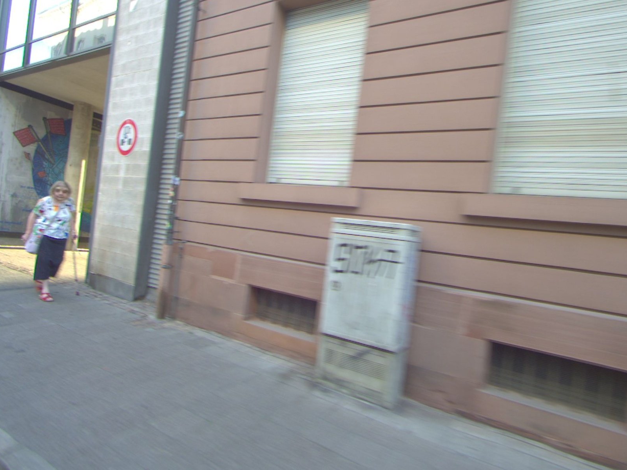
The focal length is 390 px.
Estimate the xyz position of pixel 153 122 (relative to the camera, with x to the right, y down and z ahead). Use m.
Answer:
(-2.42, -1.66, 6.06)

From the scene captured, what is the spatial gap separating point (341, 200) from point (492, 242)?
4.93 feet

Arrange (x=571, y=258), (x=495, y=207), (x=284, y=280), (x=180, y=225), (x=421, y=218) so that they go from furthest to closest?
(x=180, y=225) → (x=284, y=280) → (x=421, y=218) → (x=495, y=207) → (x=571, y=258)

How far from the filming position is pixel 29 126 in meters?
11.3

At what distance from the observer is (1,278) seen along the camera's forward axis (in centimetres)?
703

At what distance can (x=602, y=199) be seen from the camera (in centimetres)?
300

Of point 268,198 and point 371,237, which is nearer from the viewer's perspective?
point 371,237

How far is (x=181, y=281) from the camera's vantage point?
5.32 m

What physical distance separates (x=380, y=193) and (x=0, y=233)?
11581mm

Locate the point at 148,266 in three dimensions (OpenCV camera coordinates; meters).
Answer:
(-2.57, 0.47, 6.17)

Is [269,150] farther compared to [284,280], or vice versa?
[269,150]

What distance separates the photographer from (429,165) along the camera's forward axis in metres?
3.56

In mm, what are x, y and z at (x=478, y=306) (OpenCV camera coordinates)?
(1393, 578, 3192)

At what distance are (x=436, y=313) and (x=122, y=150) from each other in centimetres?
552

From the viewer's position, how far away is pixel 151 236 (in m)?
6.15

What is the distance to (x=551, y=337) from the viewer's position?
9.45 feet

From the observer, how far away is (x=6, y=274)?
24.2 feet

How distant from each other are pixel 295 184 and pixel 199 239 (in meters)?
1.54

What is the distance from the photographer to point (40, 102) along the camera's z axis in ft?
37.6

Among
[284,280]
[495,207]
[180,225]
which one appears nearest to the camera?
[495,207]

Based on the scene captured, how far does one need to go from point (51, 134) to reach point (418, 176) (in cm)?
1208

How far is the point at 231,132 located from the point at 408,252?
9.64ft

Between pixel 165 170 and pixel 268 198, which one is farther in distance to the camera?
pixel 165 170
